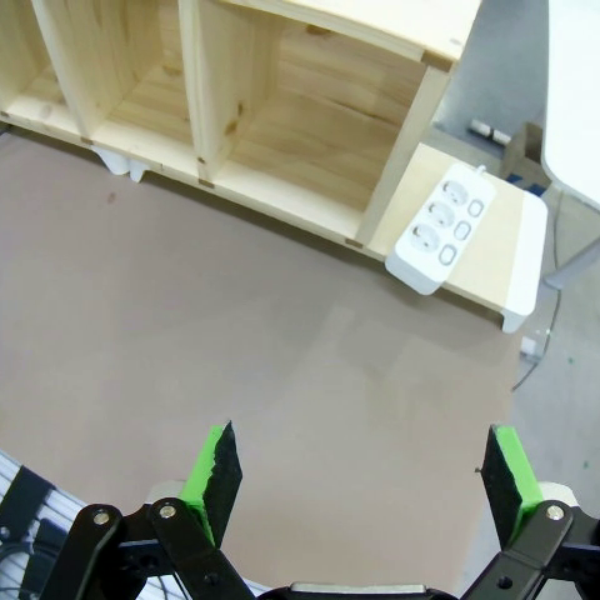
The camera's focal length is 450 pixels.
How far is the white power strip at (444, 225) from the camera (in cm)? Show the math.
Real size ≈ 6.9 cm
Endpoints: (420, 209), (469, 242)
Size in the image = √((469 - 420)² + (242 - 209)²) = 59 px
Depth = focal length · real size / size in the image = 450 · 6.9 / 59 = 52.6 cm
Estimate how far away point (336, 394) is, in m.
0.520
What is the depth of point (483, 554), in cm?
130.7
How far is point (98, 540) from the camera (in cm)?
7.8
